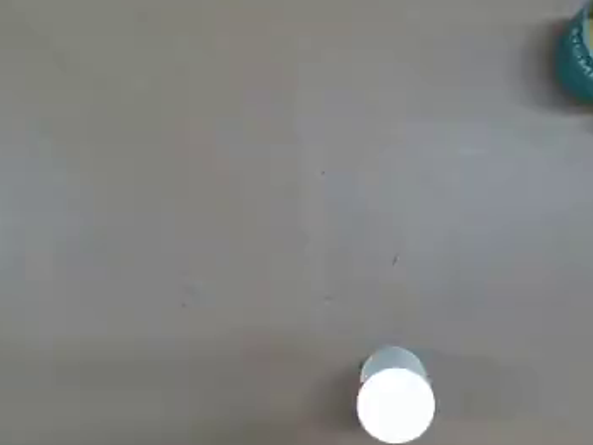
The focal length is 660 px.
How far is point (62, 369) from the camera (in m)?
0.609
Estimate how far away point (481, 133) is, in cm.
58.7
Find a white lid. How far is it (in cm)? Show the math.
Location: (396, 401)
Edges: (357, 405), (434, 405)
Size in the image = 434 - 357 = 77 px
True size ~ 5.4 cm
Distance from the camera = focal length * true size / size in the image = 660 * 5.4 / 77 = 46.3 cm
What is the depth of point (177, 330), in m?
0.605
